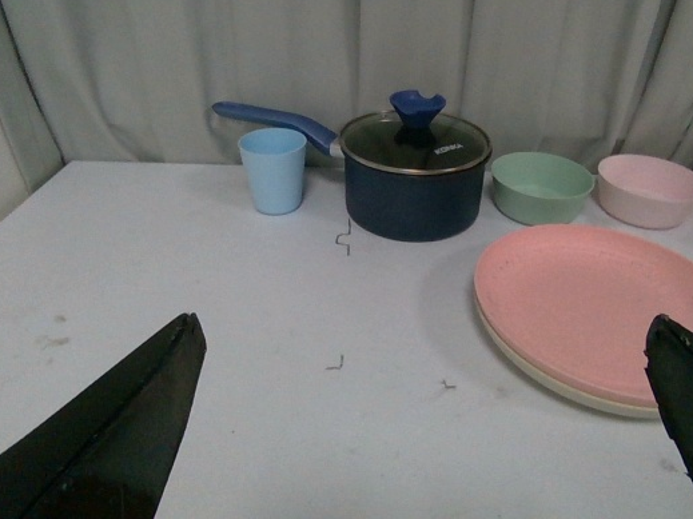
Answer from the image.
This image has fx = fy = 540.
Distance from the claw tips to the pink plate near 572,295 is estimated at 0.432 m.
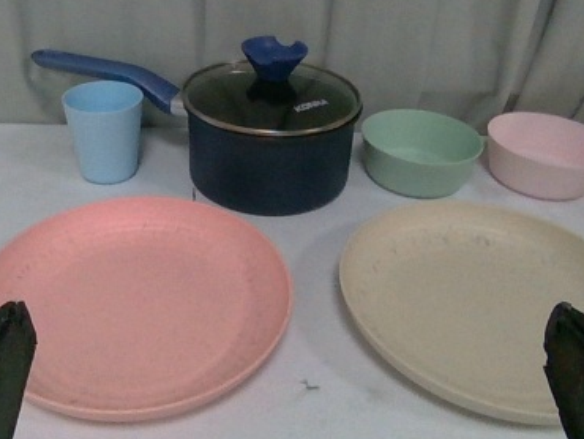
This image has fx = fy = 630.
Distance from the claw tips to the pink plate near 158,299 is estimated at 0.390 m.
